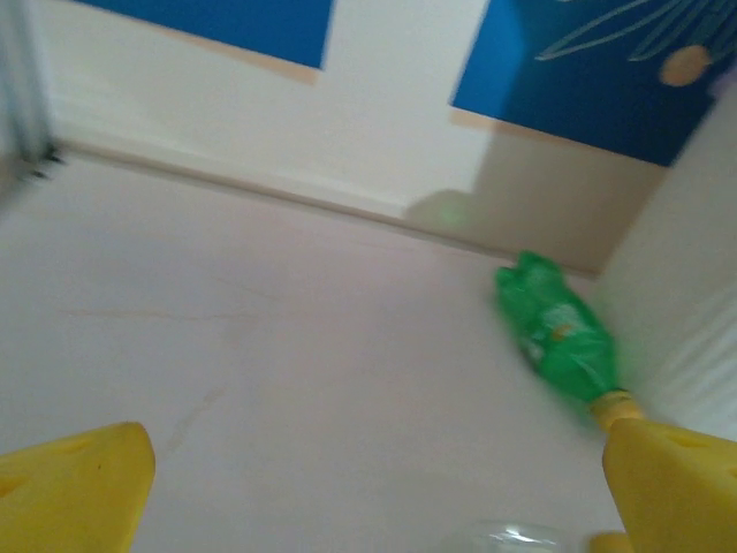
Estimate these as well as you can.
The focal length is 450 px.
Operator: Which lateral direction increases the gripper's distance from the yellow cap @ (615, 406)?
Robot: left
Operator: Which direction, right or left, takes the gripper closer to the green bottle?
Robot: right
